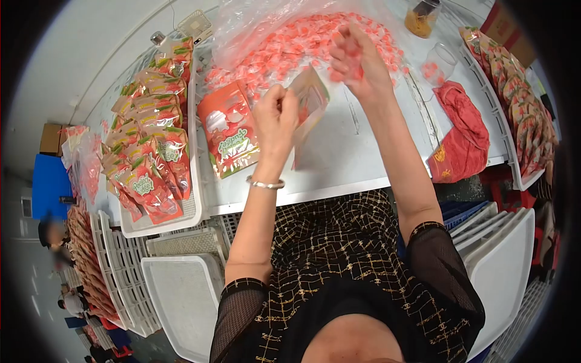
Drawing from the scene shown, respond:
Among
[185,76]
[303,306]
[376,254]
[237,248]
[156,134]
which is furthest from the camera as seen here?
[185,76]

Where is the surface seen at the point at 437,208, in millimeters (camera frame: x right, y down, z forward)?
(264, 37, 236)

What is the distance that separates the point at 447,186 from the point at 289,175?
3.741 feet

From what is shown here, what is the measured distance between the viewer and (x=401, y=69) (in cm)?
39.4

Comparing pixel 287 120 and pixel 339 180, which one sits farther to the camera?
pixel 339 180

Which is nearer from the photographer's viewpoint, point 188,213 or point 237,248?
point 237,248

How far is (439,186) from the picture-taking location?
2.903 feet

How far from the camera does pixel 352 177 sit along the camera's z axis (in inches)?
17.05

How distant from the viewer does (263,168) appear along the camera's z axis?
252 millimetres

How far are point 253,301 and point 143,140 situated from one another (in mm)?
492

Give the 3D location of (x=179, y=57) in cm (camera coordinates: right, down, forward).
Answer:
(-34.9, -43.7, 43.5)

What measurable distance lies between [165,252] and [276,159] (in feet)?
3.058

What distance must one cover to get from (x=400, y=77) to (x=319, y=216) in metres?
0.517

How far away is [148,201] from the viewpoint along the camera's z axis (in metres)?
0.460

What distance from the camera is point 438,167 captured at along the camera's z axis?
360 millimetres

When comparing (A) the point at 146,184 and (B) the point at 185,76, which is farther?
(B) the point at 185,76

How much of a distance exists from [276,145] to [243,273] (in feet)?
0.674

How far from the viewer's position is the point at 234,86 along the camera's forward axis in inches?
18.27

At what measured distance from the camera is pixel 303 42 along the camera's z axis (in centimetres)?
43.0

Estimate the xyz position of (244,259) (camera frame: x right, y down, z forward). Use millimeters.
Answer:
(-66, 123, 292)

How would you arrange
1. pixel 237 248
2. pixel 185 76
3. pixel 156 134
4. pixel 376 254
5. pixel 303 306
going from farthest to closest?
pixel 185 76 → pixel 156 134 → pixel 237 248 → pixel 376 254 → pixel 303 306

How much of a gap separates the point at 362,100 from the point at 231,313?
343 millimetres

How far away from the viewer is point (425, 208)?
23.8 cm
